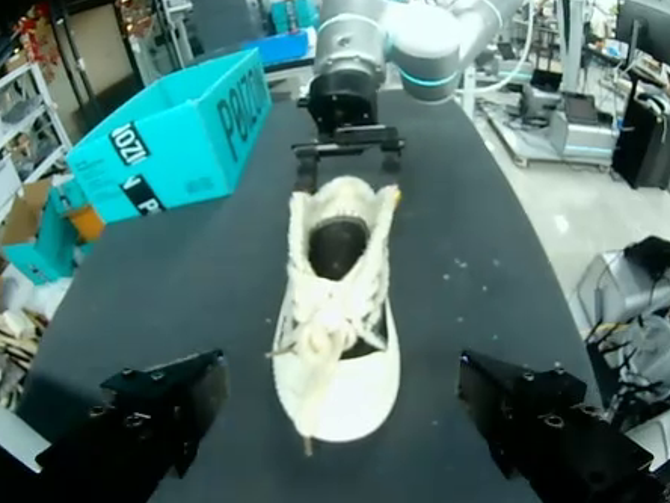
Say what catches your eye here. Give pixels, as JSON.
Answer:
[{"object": "laces", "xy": [325, 328]}]

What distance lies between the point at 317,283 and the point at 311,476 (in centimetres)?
14.7

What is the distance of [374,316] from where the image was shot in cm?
21.7

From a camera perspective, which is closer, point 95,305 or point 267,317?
point 267,317

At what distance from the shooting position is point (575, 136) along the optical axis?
1.382 metres

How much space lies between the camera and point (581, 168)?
1534mm

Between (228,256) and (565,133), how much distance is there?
1.925 m

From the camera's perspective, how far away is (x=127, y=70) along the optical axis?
8.702ft

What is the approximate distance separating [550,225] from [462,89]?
0.751m

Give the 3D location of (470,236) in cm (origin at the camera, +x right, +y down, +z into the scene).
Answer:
(15.0, -1.6, 33.2)

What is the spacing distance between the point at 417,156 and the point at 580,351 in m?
0.355

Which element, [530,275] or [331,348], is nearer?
[331,348]

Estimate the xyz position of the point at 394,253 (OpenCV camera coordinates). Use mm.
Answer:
(63, 2, 333)

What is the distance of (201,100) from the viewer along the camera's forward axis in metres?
0.363

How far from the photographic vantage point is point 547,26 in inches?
86.27

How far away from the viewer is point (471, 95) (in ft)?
3.980

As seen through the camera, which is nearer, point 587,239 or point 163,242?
point 163,242

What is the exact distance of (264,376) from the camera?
0.258 meters
